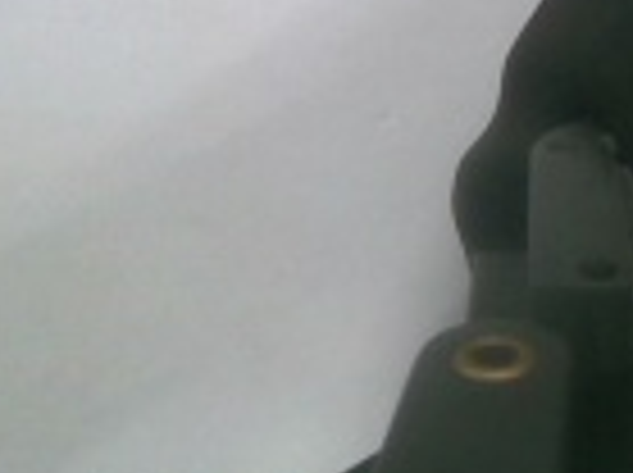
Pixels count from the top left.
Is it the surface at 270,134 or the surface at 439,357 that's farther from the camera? surface at 270,134
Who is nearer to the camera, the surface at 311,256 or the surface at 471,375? surface at 471,375
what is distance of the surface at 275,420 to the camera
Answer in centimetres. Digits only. 16.9
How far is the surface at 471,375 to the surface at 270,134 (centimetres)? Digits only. 12.6
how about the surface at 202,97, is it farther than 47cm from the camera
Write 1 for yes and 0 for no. 0
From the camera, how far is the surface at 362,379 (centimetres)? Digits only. 17.3
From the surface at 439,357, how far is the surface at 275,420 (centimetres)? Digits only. 9.9
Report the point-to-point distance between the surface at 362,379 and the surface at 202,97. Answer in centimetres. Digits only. 6.2
